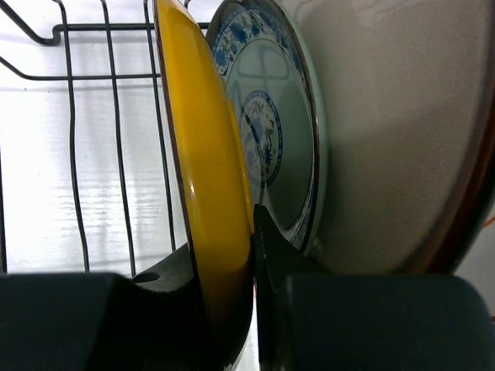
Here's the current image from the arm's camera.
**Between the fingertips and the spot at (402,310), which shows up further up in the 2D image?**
the fingertips

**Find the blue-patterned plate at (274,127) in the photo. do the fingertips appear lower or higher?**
lower

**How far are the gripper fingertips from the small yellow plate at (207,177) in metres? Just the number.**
0.069

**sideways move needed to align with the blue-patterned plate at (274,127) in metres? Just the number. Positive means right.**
+0.015

